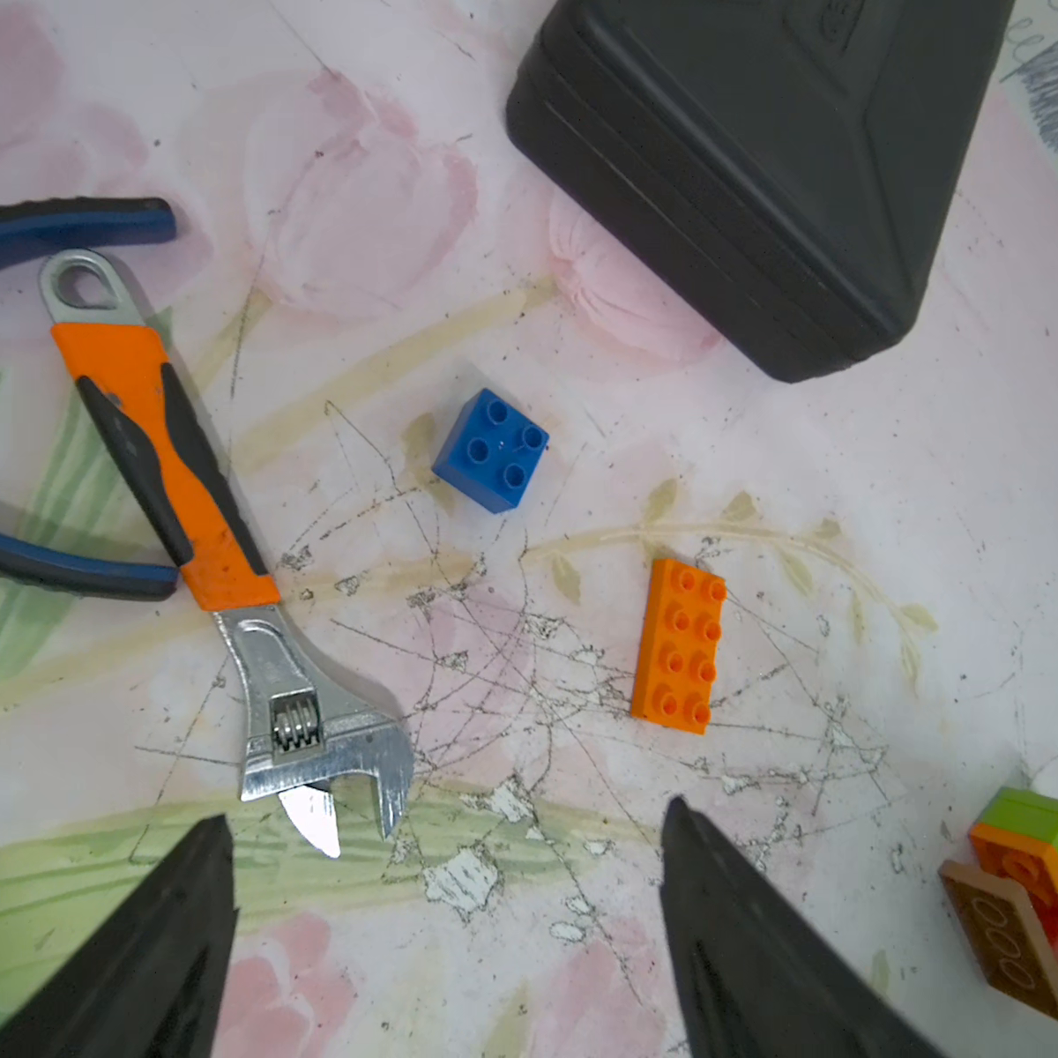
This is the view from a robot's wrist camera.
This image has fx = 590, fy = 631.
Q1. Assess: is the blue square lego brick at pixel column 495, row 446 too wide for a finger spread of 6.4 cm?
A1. No

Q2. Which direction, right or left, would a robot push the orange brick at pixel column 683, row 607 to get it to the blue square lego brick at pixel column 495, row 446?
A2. left

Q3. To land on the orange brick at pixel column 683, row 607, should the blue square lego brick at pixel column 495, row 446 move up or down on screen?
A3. down

